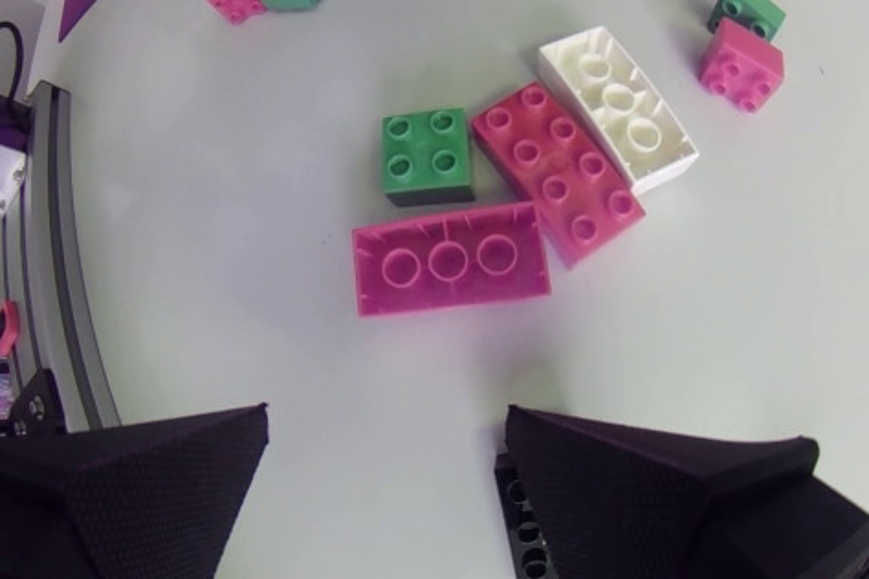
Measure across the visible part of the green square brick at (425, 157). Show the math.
Actual size ≈ 3.1 cm
Edges: (382, 160), (470, 154)
Size in the image = √((470 - 382)² + (160 - 154)²) = 88 px
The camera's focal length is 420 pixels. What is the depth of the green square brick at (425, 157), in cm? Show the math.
Distance from the camera = focal length × actual size / size in the image = 420 × 3.1 / 88 = 14.8 cm
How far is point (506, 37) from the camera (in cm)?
15.3
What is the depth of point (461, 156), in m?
0.136
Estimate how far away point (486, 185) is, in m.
0.153
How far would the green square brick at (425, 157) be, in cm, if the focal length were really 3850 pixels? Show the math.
Distance from the camera = focal length × actual size / size in the image = 3850 × 3.1 / 88 = 135.6 cm
